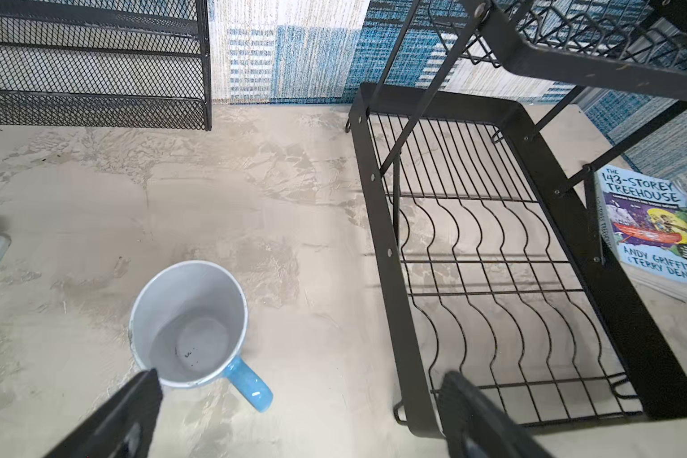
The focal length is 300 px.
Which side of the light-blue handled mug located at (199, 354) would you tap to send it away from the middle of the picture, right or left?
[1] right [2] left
1
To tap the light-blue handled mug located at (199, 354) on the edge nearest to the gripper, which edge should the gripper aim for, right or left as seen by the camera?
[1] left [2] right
2
